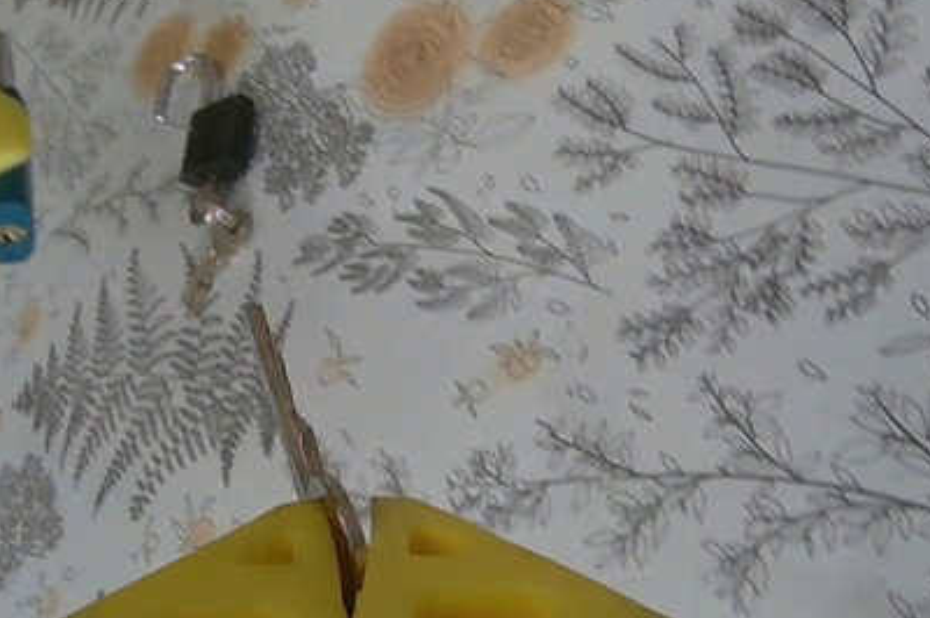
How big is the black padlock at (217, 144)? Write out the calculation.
Real size ≈ 3.2 cm
Edges: (217, 101), (217, 187)
Size in pixels = 187 − 101 = 86 px
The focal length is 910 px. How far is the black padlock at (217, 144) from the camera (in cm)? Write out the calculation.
Depth = focal length × real size / size in pixels = 910 × 3.2 / 86 = 33.9 cm
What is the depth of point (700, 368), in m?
0.202
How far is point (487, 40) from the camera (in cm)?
27.8
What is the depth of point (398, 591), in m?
0.072
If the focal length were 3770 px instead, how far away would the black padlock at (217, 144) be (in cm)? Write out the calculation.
Depth = focal length × real size / size in pixels = 3770 × 3.2 / 86 = 140.3 cm
